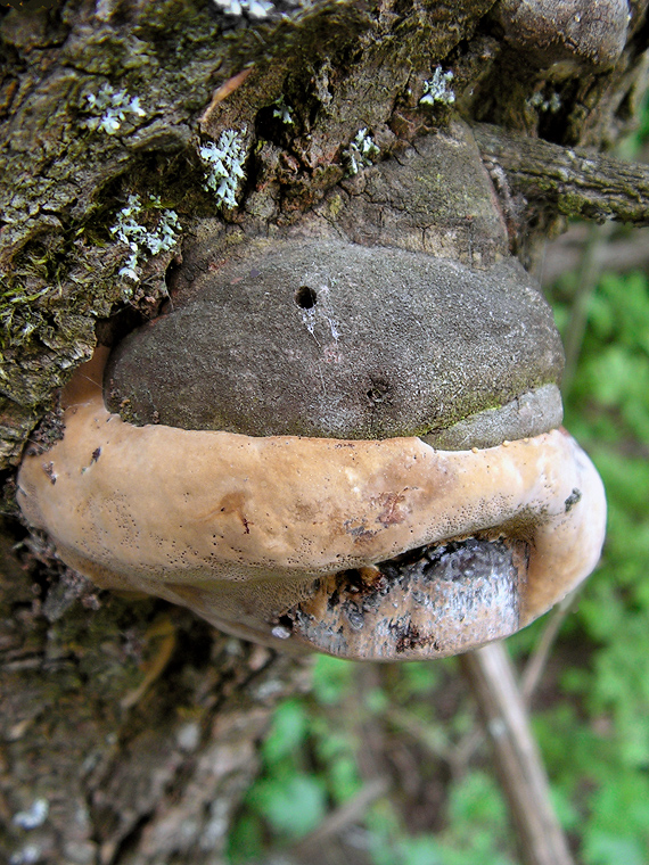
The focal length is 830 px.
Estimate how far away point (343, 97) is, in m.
0.17
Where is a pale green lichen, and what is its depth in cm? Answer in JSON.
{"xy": [144, 233], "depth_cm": 16.9}
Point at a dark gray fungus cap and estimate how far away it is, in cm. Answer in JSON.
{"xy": [347, 349], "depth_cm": 16.1}
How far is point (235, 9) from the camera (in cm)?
14.6
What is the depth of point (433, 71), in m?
0.18
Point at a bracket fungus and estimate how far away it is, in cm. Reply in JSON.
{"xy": [336, 429], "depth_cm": 16.1}
